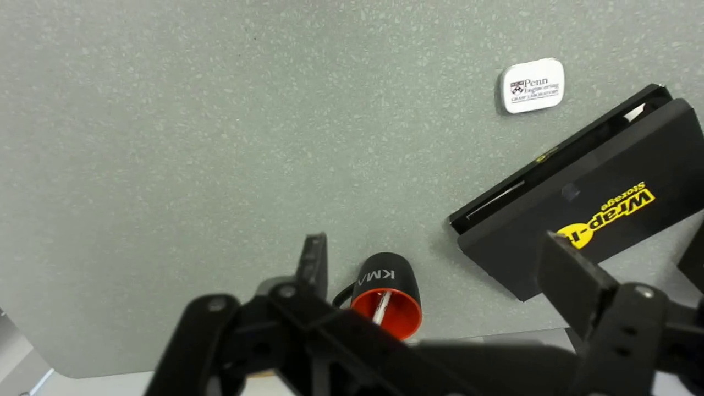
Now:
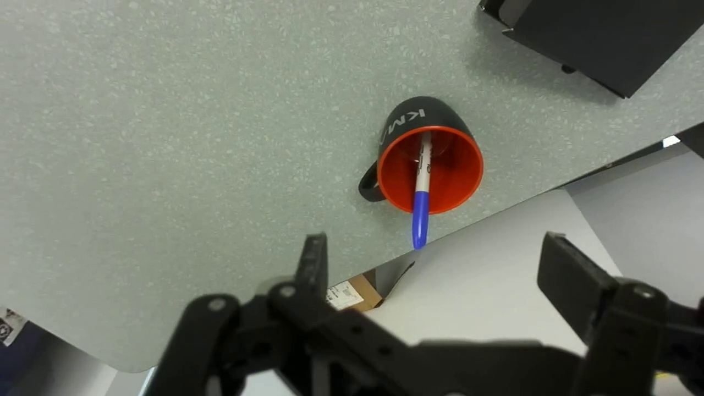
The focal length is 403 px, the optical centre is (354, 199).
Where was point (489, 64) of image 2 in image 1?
[444, 250]
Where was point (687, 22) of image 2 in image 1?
hidden
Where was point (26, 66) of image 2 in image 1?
[124, 139]
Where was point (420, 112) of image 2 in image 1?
[391, 273]
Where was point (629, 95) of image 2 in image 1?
[523, 301]
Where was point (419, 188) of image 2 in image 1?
[376, 318]
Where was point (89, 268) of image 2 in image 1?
[83, 282]
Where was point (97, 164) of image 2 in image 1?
[138, 215]
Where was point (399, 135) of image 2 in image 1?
[374, 287]
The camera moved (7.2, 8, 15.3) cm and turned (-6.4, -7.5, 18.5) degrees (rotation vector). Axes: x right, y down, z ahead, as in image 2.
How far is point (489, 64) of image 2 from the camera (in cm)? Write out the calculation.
In image 1: (444, 250)
Lens distortion: small
Without the rotation = (444, 250) rotated by (6.4, 7.5, -18.5) degrees = (505, 166)
Shift in y = 166 - 64 = 102 px
Pixels from centre = 166 - 199 = -33 px
Depth = (focal length * move down - pixels from centre * move ahead) / shift = (403 * 8 - (-33) * 15.3) / 102 = (3224 - (-504.9)) / 102 = 3728.9 / 102 = 36.6 cm
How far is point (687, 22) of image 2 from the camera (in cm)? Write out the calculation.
In image 1: hidden, so can't triangulate
Depth by eye ≈ 30.6 cm
